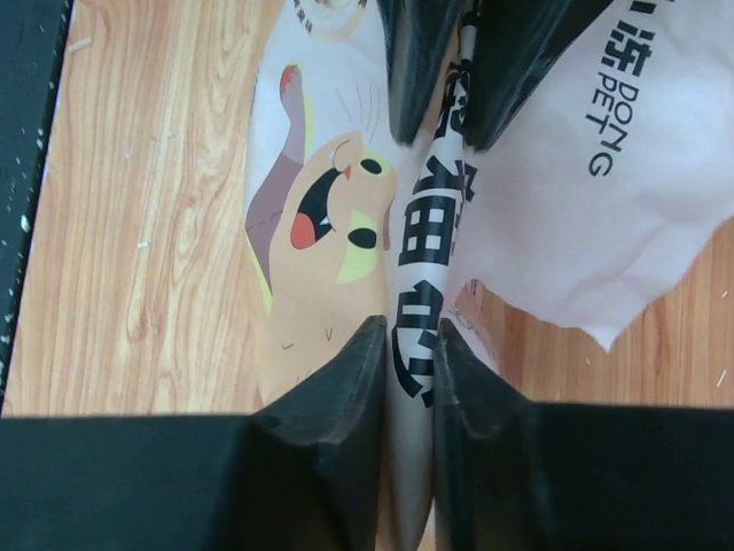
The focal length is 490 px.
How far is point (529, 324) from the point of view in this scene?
290 millimetres

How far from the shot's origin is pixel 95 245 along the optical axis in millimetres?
267

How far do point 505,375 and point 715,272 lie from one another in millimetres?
162

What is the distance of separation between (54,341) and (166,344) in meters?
0.054

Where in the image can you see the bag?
(658,171)

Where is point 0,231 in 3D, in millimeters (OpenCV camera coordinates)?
(-184, -22, 261)

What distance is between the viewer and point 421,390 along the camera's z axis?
0.112 meters

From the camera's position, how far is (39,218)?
10.42 inches

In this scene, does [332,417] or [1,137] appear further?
[1,137]

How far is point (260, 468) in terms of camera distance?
3.9 cm

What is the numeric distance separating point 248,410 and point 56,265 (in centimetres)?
12.3

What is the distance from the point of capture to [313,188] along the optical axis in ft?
0.585

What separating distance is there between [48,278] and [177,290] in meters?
0.063

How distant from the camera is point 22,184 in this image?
264 millimetres

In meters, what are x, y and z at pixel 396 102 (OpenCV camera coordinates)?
(0.008, -0.043, 0.122)

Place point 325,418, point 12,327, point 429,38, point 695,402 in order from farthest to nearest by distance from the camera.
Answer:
point 695,402
point 12,327
point 429,38
point 325,418

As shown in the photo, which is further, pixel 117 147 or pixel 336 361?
pixel 117 147

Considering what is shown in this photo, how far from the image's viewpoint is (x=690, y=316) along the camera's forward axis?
30.3cm
